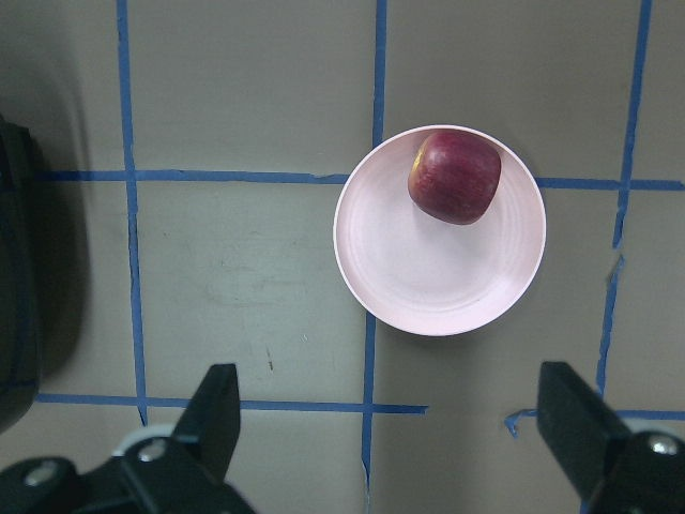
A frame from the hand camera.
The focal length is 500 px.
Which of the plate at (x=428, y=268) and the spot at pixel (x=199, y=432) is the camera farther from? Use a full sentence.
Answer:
Looking at the plate at (x=428, y=268) and the spot at pixel (x=199, y=432), the one further back is the plate at (x=428, y=268).
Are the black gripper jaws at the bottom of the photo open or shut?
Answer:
The gripper jaws are open.
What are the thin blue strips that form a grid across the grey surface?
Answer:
They are strips of blue tape.
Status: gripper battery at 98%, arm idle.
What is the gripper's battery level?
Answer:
The gripper's battery is at 98%.
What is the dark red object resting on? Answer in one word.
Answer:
Plate
